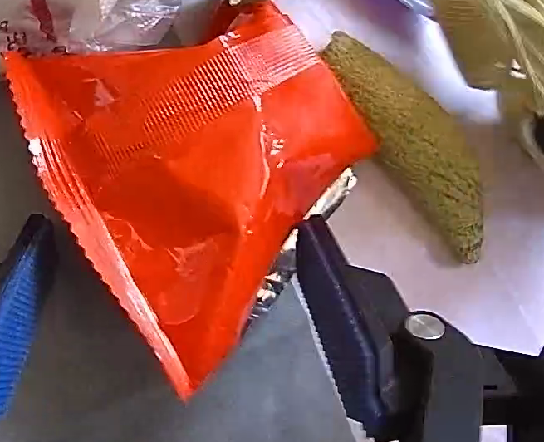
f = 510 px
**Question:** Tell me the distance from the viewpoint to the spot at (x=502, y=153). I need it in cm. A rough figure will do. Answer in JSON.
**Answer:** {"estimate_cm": 18}

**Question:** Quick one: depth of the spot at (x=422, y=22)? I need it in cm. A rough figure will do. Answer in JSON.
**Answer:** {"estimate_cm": 18}

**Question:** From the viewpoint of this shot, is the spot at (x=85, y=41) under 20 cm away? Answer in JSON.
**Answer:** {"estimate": true}

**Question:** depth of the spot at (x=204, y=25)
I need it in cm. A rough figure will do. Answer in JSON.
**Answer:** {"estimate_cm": 14}

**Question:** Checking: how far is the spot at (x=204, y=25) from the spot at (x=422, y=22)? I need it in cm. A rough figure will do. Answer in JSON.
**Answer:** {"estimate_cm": 9}

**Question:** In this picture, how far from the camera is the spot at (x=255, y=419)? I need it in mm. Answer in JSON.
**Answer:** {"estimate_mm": 135}

